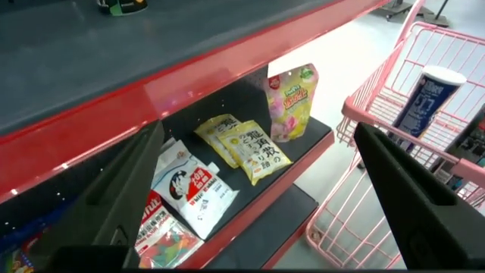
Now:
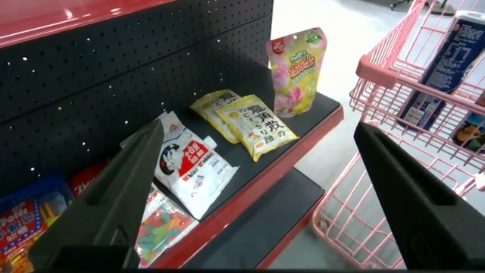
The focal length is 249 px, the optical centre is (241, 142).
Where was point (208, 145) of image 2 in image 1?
[212, 171]
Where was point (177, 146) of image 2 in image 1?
[184, 173]
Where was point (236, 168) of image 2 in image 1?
[237, 192]
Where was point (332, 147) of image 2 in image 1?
[326, 160]
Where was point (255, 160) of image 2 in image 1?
[253, 184]
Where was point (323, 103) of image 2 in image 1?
[316, 128]
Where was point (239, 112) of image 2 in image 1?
[239, 138]
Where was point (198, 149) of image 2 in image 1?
[203, 175]
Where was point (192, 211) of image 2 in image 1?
[198, 232]
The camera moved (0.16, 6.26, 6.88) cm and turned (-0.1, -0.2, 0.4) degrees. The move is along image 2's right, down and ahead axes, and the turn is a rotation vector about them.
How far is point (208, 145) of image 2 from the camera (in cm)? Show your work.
In image 1: (212, 171)
Lens distortion: small
With the camera's turn undone = (212, 171) rotated by (0.1, 0.2, -0.4) degrees = (213, 171)
Disparity in y = 171 - 145 = 26 px
Pixels from centre = 171 - 142 = 29 px
Depth = (focal length · move down - pixels from centre · move ahead) / disparity = (249 · 6.26 - 29 · 6.88) / 26 = (1558.74 - 199.52) / 26 = 1359.22 / 26 = 52.3 cm
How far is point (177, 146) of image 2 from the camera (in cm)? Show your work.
In image 1: (184, 173)
Lens distortion: small
With the camera's turn undone = (184, 173) rotated by (0.1, 0.2, -0.4) degrees = (185, 173)
Disparity in y = 173 - 146 = 27 px
Pixels from centre = 173 - 142 = 31 px
Depth = (focal length · move down - pixels from centre · move ahead) / disparity = (249 · 6.26 - 31 · 6.88) / 27 = (1558.74 - 213.28) / 27 = 1345.46 / 27 = 49.8 cm
